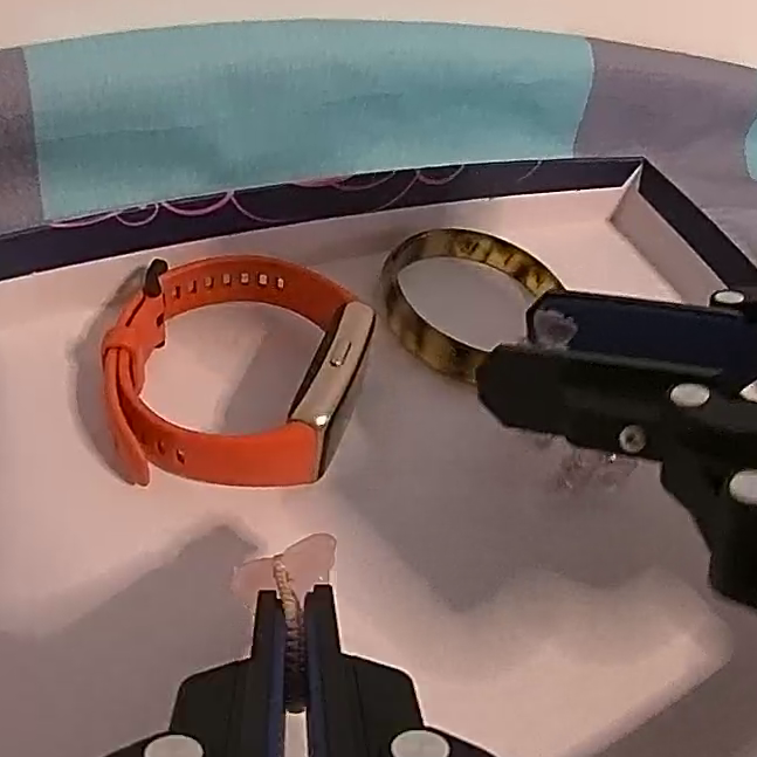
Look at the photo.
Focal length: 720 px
10 centimetres: is the orange watch seen at (283, 456) wider than that?

No

Find the depth of the orange watch seen at (283, 456). No need to be exact. Reply in plain English.

Looking through the camera, the orange watch seen at (283, 456) is about 16 centimetres away.

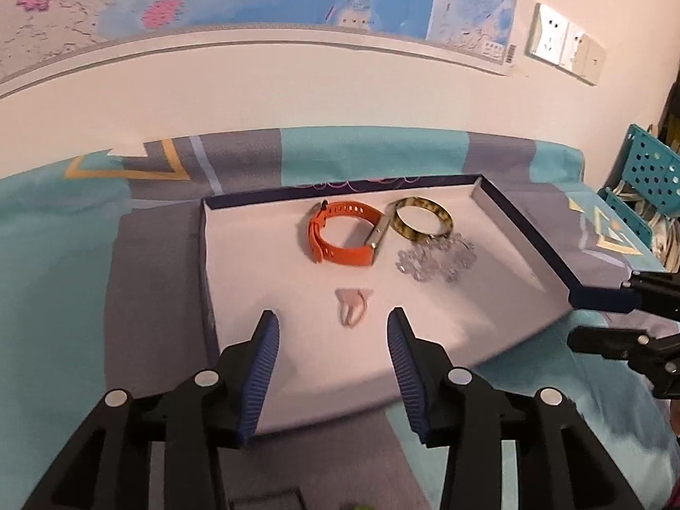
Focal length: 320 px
Find the depth of the pale pink charm seen at (353, 299). No need to be exact. Reply in plain English.

Looking through the camera, the pale pink charm seen at (353, 299) is about 22 centimetres away.

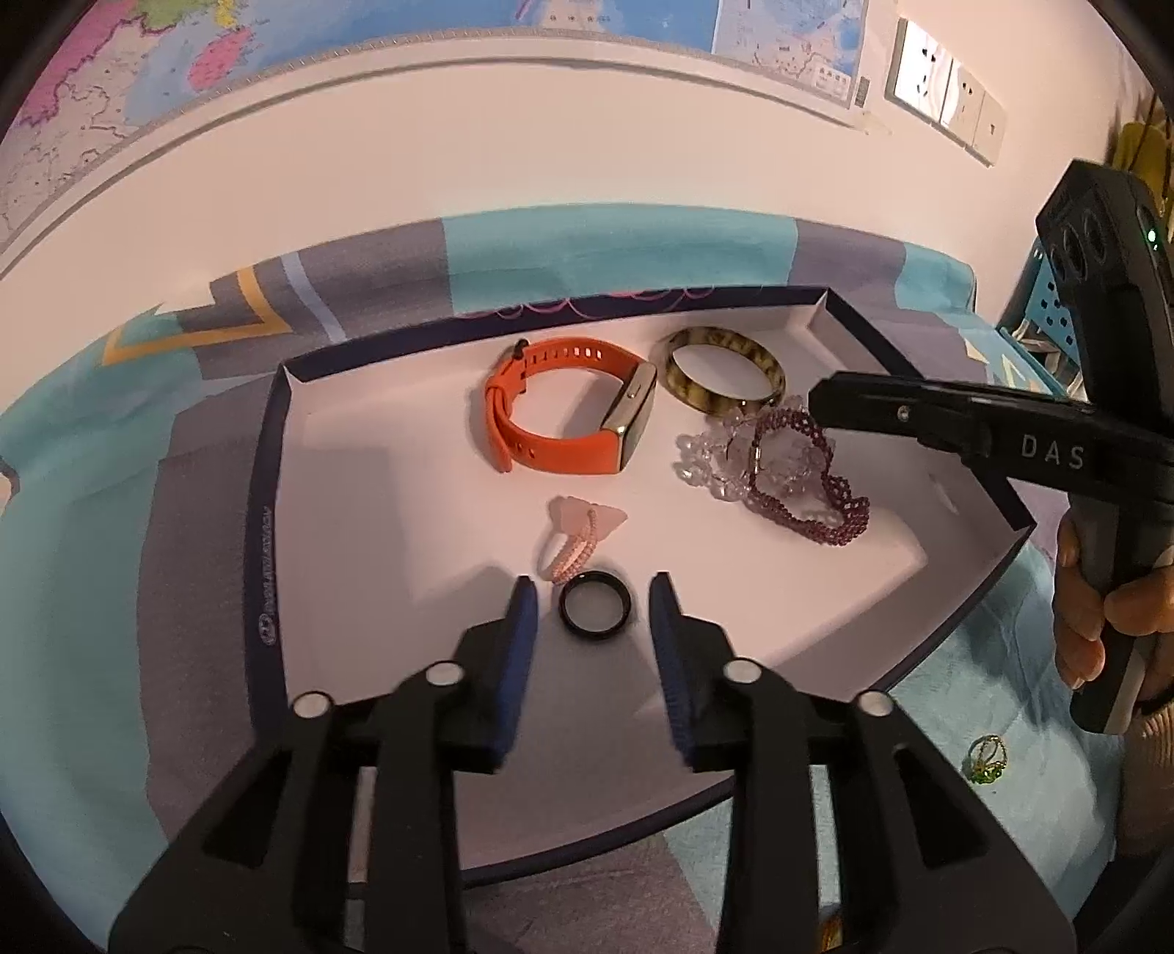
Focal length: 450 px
Find the depth of the orange watch seen at (601, 452). No need to be exact. Reply in plain English.

Looking through the camera, the orange watch seen at (601, 452) is about 15 centimetres away.

